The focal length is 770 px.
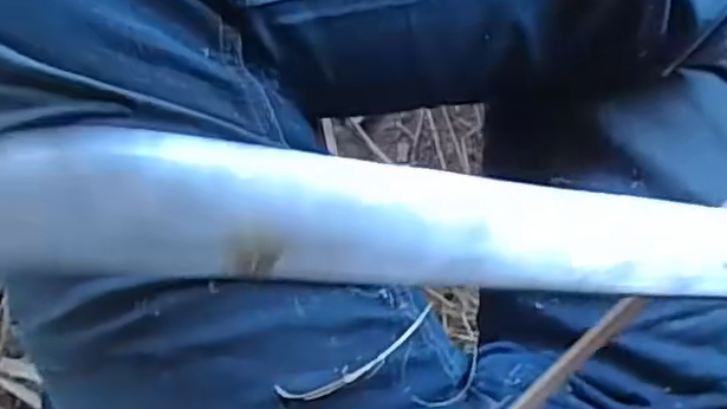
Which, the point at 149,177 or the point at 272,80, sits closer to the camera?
the point at 149,177

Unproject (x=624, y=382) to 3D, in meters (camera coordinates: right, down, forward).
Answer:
(0.127, 0.087, 0.363)

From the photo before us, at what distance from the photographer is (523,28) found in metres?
0.371

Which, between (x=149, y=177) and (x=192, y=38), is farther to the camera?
(x=192, y=38)

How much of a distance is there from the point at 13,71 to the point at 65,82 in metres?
0.019

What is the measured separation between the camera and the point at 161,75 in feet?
1.064

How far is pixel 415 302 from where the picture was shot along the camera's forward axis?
1.281 ft

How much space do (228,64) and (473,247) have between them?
155 millimetres

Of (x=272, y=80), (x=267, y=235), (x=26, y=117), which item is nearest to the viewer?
(x=267, y=235)

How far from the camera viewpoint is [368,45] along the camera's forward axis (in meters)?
0.361

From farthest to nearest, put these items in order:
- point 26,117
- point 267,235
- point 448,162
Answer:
1. point 448,162
2. point 26,117
3. point 267,235

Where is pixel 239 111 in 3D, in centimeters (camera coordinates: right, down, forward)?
(-5.2, -4.0, 34.3)

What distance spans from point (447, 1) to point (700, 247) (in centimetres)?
17.4

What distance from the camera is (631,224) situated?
0.242m

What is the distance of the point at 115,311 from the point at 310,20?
0.147 m

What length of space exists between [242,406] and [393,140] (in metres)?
0.342

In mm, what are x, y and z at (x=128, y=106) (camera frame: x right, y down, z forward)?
(-91, -38, 320)

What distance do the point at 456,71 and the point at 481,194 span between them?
0.150m

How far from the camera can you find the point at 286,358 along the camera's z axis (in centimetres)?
34.1

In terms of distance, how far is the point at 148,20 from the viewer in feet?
1.057

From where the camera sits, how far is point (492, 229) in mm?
238

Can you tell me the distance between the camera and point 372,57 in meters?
0.365

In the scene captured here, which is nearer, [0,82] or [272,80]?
[0,82]
